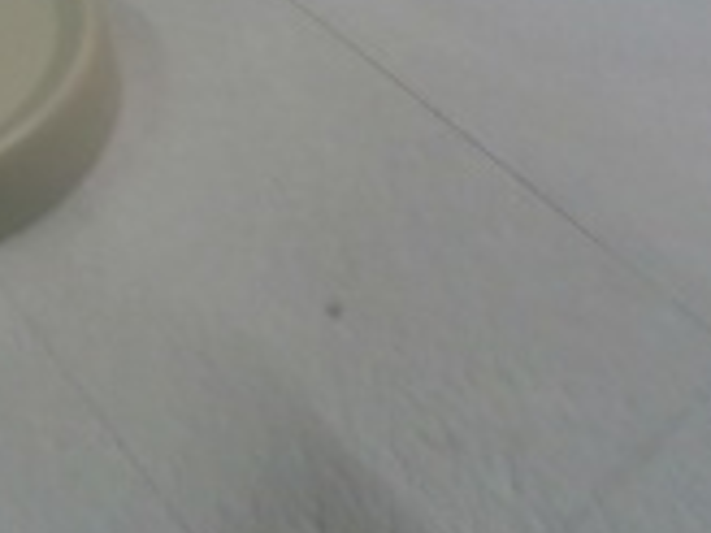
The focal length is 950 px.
farthest of the surface at 149,257 and the surface at 487,71: surface at 487,71
the surface at 236,366 range from camera (m): 0.168
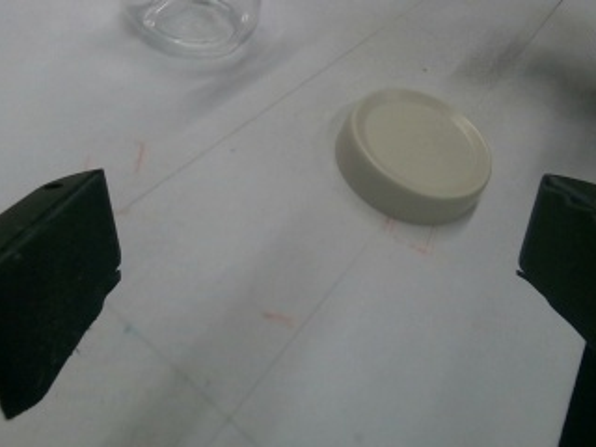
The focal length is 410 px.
farthest of the surface at 235,116 and the surface at 157,373: surface at 235,116
the surface at 595,196 range from camera (m): 0.070
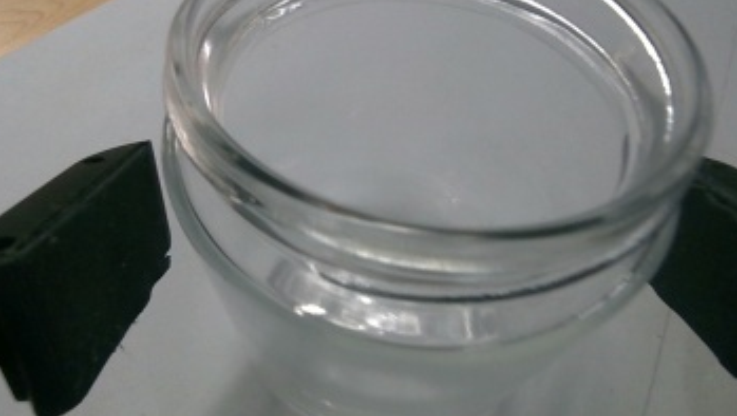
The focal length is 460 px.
farthest of the surface at 34,212 and the surface at 161,227: surface at 161,227
the surface at 115,30 range from camera (m): 0.232
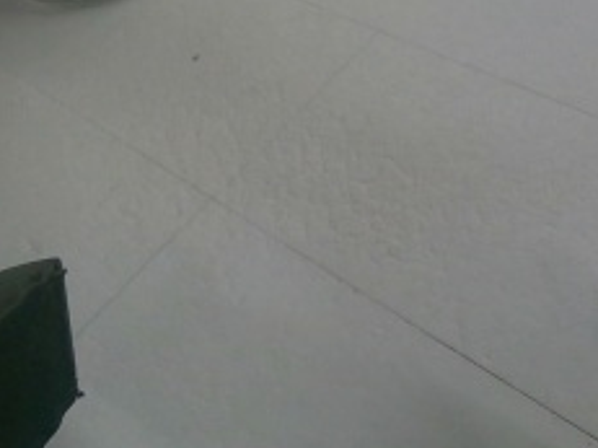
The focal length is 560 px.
farthest of the surface at 521,221 and the surface at 526,53: surface at 526,53
the surface at 500,244 range from camera (m): 0.159
